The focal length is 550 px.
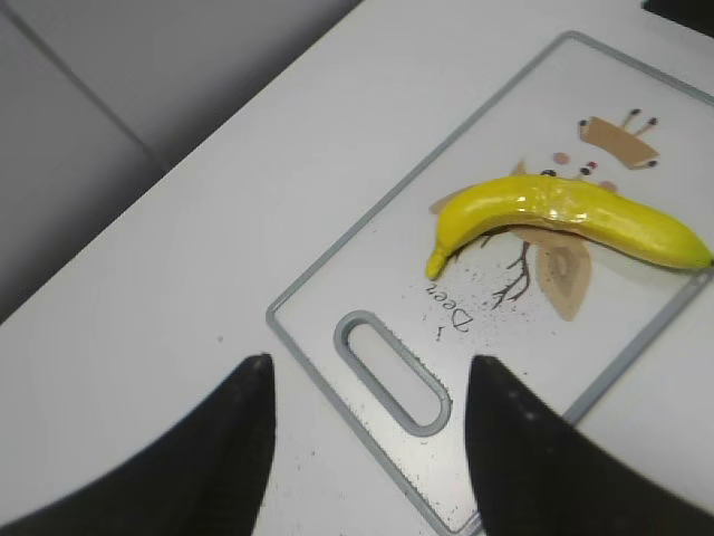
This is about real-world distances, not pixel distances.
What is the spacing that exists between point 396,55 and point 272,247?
0.229m

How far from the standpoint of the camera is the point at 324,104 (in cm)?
54.8

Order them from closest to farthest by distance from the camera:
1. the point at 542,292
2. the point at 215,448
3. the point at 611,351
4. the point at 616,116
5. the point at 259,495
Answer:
the point at 215,448 < the point at 259,495 < the point at 611,351 < the point at 542,292 < the point at 616,116

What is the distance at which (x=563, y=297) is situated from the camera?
0.388 m

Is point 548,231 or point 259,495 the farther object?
point 548,231

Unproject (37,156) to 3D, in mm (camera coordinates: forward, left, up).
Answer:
(509, 297, 87)

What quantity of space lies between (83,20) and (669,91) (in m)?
0.482

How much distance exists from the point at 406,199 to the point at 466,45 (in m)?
0.174

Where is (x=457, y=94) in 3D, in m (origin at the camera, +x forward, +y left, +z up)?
(0.501, -0.089, 0.143)

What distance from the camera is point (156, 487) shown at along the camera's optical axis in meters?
0.071

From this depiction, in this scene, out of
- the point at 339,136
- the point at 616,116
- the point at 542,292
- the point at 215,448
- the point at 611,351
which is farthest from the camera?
the point at 339,136

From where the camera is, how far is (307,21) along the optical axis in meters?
0.601

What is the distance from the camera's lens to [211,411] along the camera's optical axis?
91mm

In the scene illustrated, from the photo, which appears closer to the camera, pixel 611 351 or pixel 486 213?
pixel 611 351

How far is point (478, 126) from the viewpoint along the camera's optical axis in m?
0.476

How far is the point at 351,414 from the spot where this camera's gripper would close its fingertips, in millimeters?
294

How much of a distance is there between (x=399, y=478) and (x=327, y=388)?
8.4cm

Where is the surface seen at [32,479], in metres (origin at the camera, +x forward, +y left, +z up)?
(0.467, 0.277, -0.193)

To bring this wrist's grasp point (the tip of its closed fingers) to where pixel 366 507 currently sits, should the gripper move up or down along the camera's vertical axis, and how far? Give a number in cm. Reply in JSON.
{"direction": "down", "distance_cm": 14.2}

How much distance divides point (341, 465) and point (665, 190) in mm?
306

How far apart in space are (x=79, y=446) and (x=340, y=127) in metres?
0.362

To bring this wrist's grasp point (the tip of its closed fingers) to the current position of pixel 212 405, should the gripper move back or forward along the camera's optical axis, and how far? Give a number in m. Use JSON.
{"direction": "back", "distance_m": 0.026}

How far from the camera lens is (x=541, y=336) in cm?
38.2

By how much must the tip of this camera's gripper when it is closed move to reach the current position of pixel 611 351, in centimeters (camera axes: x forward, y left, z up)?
(24.5, -16.4, -3.4)

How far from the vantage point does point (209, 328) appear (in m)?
0.476

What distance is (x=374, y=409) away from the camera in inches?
15.60

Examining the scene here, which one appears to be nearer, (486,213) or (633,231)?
(633,231)
